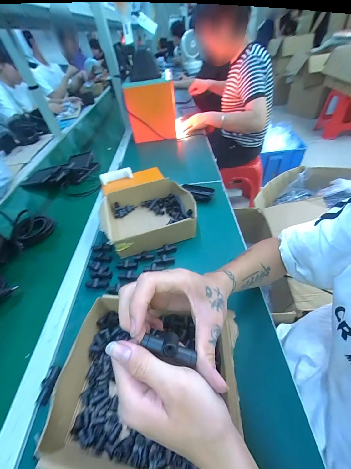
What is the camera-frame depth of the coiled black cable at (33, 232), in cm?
61.1
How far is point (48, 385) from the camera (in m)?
0.320
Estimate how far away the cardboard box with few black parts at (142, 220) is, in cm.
56.7
